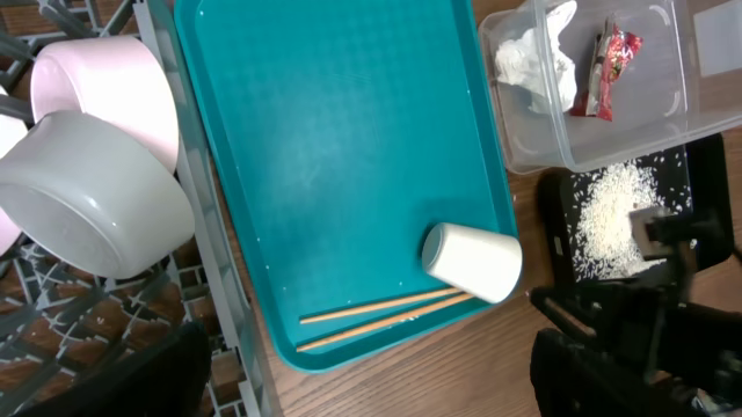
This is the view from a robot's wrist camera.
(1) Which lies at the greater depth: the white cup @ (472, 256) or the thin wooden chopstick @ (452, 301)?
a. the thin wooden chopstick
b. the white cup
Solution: a.
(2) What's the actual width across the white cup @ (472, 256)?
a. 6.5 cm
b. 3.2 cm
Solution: a.
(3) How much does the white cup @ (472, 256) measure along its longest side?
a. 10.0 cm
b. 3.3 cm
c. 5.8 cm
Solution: a.
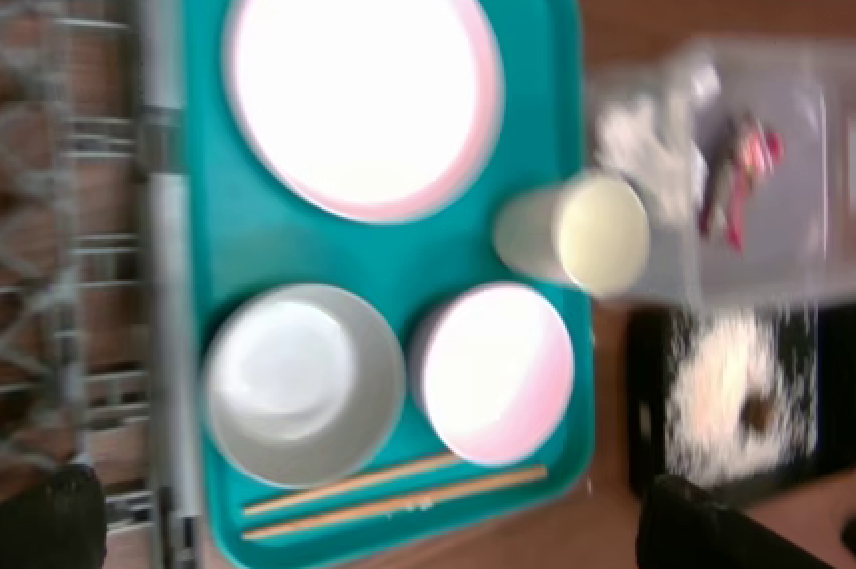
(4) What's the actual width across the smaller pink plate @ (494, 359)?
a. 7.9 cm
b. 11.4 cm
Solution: b.
